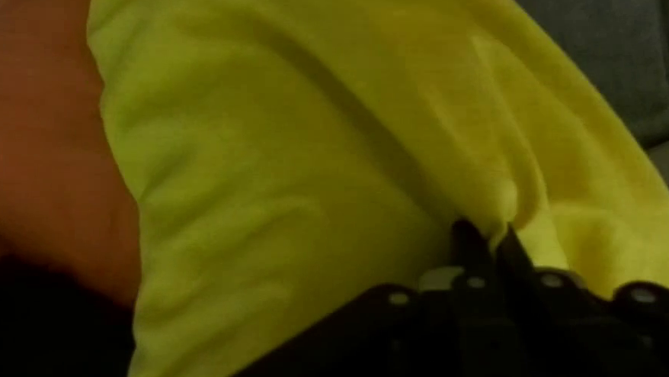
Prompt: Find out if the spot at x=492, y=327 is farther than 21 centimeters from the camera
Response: No.

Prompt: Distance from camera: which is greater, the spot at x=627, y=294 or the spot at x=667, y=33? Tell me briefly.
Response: Probably the spot at x=667, y=33.

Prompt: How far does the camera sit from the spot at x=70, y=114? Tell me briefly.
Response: Somewhere near 35.8 centimeters.

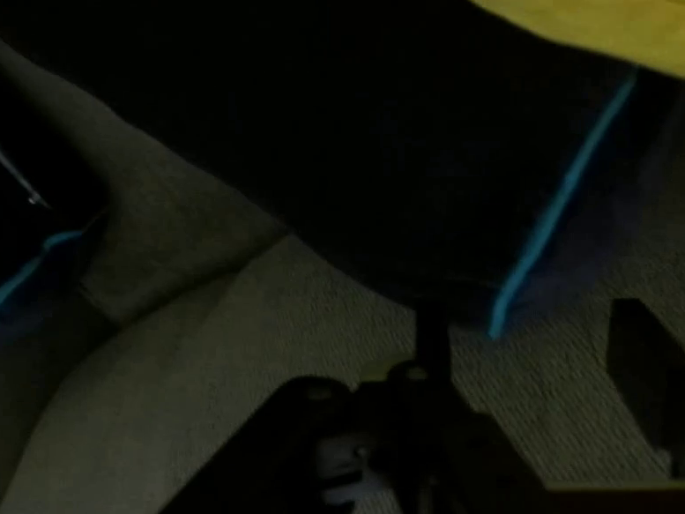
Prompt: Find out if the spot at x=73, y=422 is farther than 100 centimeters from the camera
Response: No.

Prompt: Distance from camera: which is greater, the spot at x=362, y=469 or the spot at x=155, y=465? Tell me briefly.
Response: Probably the spot at x=155, y=465.

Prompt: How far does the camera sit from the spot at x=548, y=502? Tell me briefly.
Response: Somewhere near 8.0 centimeters.

